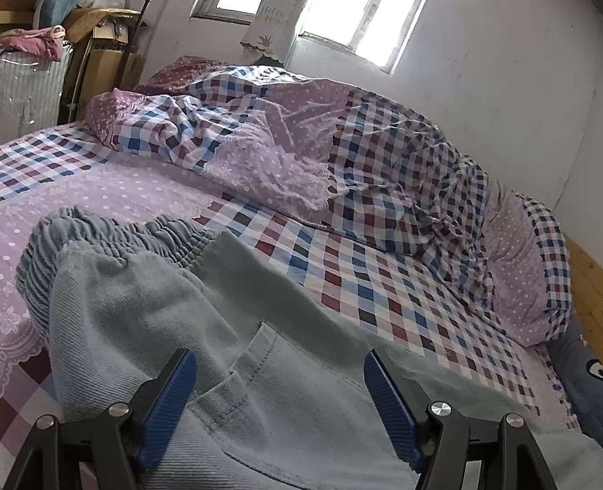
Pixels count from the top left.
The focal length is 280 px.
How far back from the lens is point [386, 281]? 17.5 in
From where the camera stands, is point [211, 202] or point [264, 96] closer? Point [211, 202]
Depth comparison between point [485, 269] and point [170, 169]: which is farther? Point [485, 269]
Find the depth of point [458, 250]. 25.7 in
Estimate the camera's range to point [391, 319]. 13.8 in
